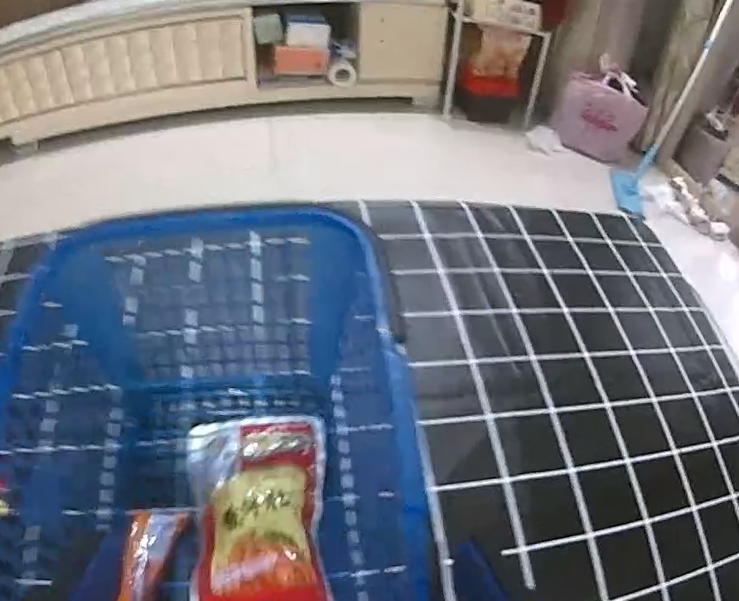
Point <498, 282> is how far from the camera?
I'd say 428 millimetres.

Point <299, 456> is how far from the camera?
I'd say 285 millimetres.

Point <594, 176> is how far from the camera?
I'd say 1471 millimetres.

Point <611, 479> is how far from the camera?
I'd say 309 millimetres.

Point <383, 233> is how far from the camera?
I'd say 455 millimetres.

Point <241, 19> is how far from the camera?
I'd say 1284 millimetres.

